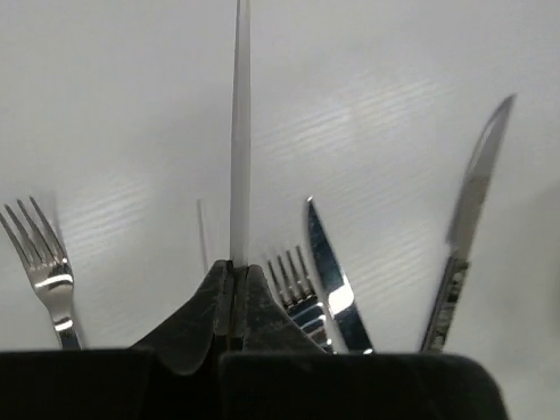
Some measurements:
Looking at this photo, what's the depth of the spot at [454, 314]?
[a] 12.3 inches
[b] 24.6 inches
[a] 12.3 inches
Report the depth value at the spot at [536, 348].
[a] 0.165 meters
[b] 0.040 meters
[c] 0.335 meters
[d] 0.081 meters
[c] 0.335 meters
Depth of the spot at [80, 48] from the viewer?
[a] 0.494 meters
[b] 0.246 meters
[b] 0.246 meters
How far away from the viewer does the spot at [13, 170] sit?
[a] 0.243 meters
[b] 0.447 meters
[a] 0.243 meters
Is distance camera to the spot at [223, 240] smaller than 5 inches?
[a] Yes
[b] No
[b] No
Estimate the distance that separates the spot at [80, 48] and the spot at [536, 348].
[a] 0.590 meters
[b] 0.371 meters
[b] 0.371 meters
